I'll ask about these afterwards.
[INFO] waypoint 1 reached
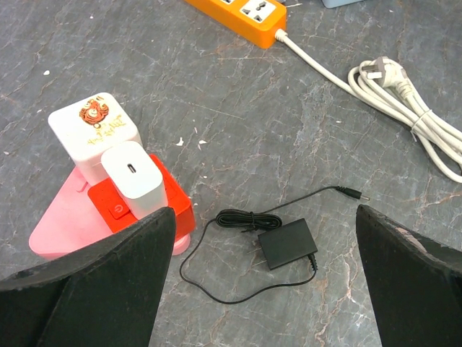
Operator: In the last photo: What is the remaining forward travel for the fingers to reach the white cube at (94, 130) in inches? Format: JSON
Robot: {"answer_in": 4.5}
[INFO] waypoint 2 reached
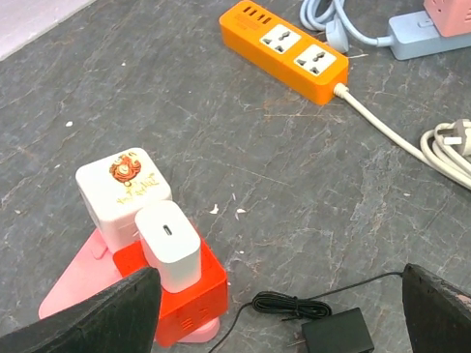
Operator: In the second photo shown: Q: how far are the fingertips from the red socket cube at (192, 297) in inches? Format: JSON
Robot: {"answer_in": 5.4}
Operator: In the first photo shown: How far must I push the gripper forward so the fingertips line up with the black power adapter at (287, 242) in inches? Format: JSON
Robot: {"answer_in": 2.2}
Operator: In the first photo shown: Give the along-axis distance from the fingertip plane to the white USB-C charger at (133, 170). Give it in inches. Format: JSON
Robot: {"answer_in": 2.1}
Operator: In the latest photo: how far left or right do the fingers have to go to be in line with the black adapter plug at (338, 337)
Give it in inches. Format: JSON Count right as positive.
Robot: {"right_in": 1.7}
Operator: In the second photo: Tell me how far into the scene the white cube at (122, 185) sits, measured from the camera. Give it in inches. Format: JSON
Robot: {"answer_in": 12.2}
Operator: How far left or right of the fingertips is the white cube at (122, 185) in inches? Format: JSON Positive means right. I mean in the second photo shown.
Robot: {"right_in": -4.7}
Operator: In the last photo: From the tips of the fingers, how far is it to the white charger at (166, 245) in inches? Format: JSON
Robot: {"answer_in": 4.5}
